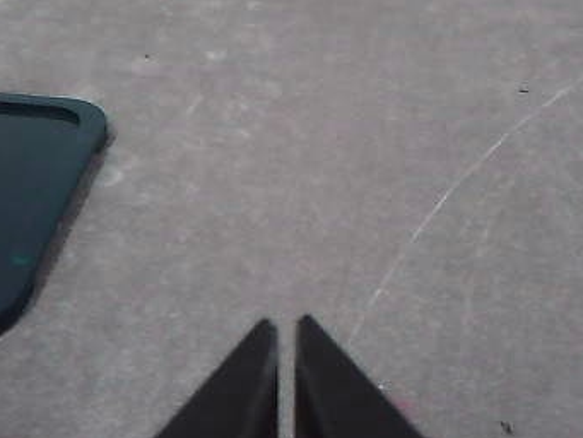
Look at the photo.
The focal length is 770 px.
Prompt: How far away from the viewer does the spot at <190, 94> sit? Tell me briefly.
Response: Around 41.7 centimeters.

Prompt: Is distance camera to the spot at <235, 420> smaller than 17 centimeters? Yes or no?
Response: yes

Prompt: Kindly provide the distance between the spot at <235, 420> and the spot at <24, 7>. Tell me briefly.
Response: It comes to 45.9 centimeters.

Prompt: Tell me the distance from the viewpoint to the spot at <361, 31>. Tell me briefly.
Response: The camera is 50.3 centimeters from the spot at <361, 31>.

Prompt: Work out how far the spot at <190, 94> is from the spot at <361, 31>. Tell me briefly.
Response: About 14.5 centimeters.

